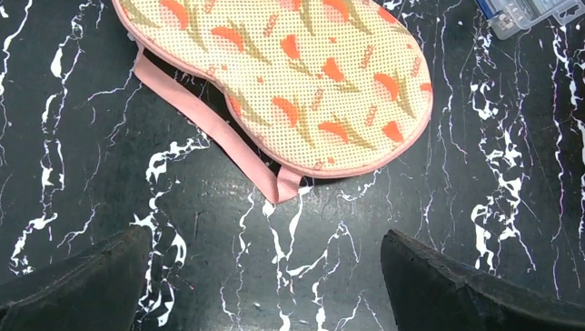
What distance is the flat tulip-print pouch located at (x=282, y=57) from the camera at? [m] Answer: about 0.344 m
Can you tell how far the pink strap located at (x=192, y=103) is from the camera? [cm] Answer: about 35.8 cm
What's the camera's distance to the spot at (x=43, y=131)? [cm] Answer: about 32.5 cm
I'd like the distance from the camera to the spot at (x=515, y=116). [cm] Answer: about 44.1 cm
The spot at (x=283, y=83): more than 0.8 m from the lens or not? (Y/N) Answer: N
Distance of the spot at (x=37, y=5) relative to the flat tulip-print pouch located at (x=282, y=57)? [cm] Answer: about 22.6 cm
